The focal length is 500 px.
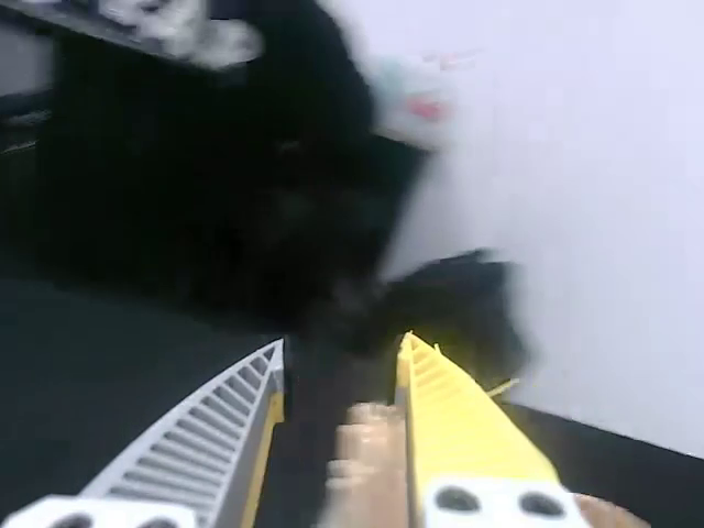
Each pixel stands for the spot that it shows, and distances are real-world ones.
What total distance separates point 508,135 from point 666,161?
0.766 ft

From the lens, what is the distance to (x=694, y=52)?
0.651 m

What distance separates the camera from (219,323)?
0.479 meters

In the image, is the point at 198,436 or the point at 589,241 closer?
the point at 198,436

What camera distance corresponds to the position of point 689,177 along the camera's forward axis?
0.669 meters

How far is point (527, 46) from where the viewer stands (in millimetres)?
803

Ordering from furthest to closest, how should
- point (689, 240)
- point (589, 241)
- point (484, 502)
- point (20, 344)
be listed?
point (589, 241) > point (689, 240) > point (20, 344) > point (484, 502)

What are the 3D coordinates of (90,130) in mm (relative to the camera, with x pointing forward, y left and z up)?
(647, 321, 162)

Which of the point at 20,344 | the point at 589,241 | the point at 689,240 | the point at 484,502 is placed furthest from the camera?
the point at 589,241

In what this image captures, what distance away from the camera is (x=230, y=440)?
9.1 centimetres

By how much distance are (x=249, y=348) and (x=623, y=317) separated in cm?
57.3

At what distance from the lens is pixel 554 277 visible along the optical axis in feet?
2.652

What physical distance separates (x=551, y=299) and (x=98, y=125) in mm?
717

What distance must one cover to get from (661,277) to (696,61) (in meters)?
0.290

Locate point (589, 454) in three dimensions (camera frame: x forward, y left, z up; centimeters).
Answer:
(49.7, -24.6, -19.7)

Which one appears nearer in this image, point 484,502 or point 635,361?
point 484,502

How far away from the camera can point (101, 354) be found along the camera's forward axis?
41.0 cm

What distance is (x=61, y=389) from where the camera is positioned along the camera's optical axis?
375mm

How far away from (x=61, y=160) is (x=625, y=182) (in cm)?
77.9

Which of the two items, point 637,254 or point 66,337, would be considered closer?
point 66,337

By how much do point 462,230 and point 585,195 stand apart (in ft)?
0.701

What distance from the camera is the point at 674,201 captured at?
68.3 centimetres

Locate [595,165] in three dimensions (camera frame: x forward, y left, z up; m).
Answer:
(0.752, -0.382, 0.136)
